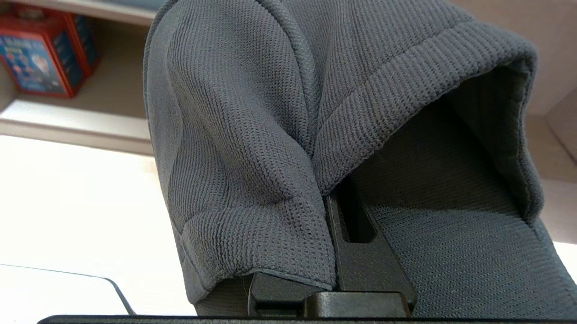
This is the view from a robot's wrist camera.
Checking: how far is point 26,199 from my camera right now in centimeters? -> ~71 cm
How distant is point 35,146 from point 547,142 in centimeters? -> ~185 cm
please estimate depth for point 28,198
I need it in centimeters. -> ~71 cm
